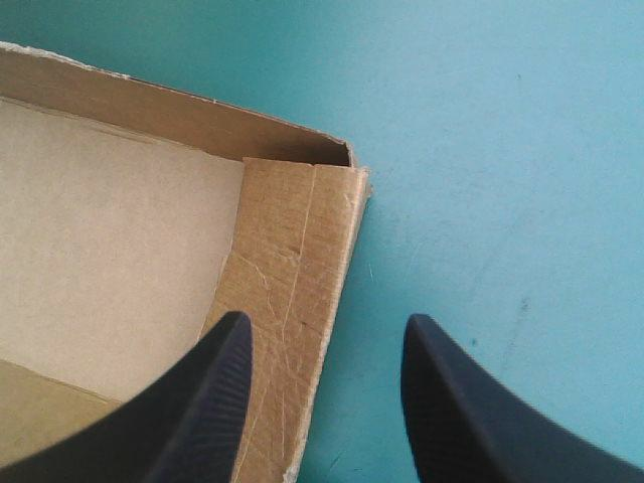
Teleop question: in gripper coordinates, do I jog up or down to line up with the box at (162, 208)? down
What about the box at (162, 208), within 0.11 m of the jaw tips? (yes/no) no
